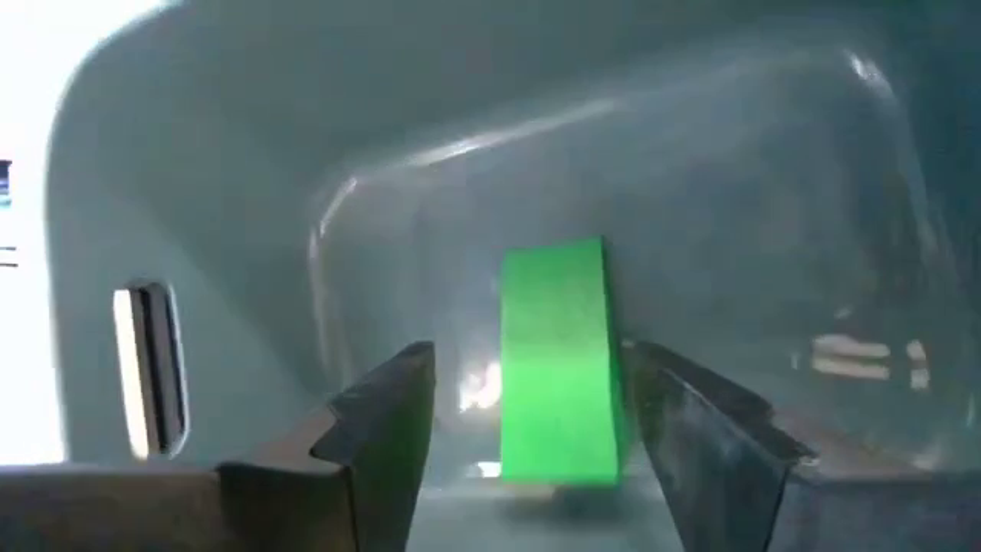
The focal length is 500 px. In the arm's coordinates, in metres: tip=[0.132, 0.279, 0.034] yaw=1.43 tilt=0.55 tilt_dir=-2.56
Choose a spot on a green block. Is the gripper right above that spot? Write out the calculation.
Green block: pixel (560, 361)
Spot straight below the gripper: (563, 358)
Gap right in the image ≈ -0.001 m
Gap up in the image ≈ -0.001 m
Image right, in the arm's axes = (cos(yaw), sin(yaw)) = (cos(1.43), sin(1.43)) = (0.140, 0.990)
Image up, in the arm's axes = (-sin(yaw), cos(yaw)) = (-0.990, 0.140)
Move = gap right * image right + gap up * image up = -0.001 * (0.140, 0.990) + (-0.001) * (-0.990, 0.140) = (0.001, -0.001) m
New position = tip + move = (0.132, 0.279) + (0.001, -0.001) = (0.133, 0.278) m
Length of the move = sqrt(0.001^2 + (-0.001)^2) = 0.001 m
Lined up (within 0.02 m)? 0.001 < 0.02, so yes
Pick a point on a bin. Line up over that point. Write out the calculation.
Bin: pixel (692, 183)
Spot straight below the gripper: (563, 358)
Gap right in the image ≈ 0.032 m
Gap up in the image ≈ 0.046 m
Image right, in the arm's axes = (cos(yaw), sin(yaw)) = (cos(1.43), sin(1.43)) = (0.140, 0.990)
Image up, in the arm's axes = (-sin(yaw), cos(yaw)) = (-0.990, 0.140)
Move = gap right * image right + gap up * image up = 0.032 * (0.140, 0.990) + 0.046 * (-0.990, 0.140) = (-0.041, 0.038) m
New position = tip + move = (0.132, 0.279) + (-0.041, 0.038) = (0.091, 0.317) m
Length of the move = sqrt((-0.041)^2 + 0.038^2) = 0.056 m
Lined up before the move (within 0.02 m)? 0.056 >= 0.02, so no
